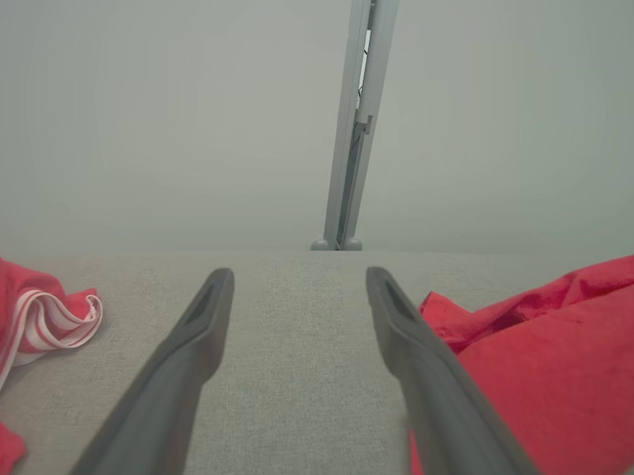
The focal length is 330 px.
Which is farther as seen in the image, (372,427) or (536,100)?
(536,100)

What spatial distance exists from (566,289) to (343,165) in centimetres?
48.5

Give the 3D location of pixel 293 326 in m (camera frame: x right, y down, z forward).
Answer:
(-0.021, 0.081, 0.298)

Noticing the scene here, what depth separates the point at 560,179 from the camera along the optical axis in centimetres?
74.5

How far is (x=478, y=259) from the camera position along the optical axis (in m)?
0.469

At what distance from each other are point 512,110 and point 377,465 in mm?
701

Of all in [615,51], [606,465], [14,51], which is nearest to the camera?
[606,465]

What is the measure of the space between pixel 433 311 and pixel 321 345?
0.363 feet

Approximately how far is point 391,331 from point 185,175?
63.5 cm

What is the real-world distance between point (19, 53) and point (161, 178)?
0.283 metres

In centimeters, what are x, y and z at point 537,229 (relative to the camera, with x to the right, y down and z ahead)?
(52.4, -2.0, 80.2)

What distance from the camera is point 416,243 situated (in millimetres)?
790

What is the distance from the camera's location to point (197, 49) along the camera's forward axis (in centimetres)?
54.6

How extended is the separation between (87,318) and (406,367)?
0.917 ft

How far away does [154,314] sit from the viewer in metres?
0.297

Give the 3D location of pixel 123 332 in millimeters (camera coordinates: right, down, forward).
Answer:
(-165, 81, 273)

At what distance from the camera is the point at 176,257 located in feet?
1.320

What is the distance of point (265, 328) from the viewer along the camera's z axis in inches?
11.54

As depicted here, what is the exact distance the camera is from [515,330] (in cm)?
22.3

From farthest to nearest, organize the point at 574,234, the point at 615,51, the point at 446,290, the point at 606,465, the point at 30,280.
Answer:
the point at 574,234, the point at 615,51, the point at 446,290, the point at 30,280, the point at 606,465

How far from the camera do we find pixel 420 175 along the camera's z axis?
712 mm

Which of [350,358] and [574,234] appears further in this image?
[574,234]
